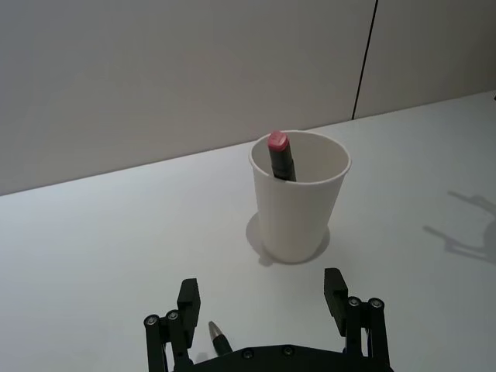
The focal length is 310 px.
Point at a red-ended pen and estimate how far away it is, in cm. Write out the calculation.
Pixel: (280, 150)
Opposite edges: (270, 158), (291, 155)
Size in pixels = √((291 − 270)² + (158 − 155)²) = 21 px
Actual size ≈ 1.6 cm
Depth = focal length × actual size / size in pixels = 310 × 1.6 / 21 = 23.6 cm
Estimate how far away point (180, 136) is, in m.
0.47
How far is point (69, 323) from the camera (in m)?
0.26
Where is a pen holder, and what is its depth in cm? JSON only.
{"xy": [295, 209], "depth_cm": 26.3}
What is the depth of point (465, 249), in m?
0.34
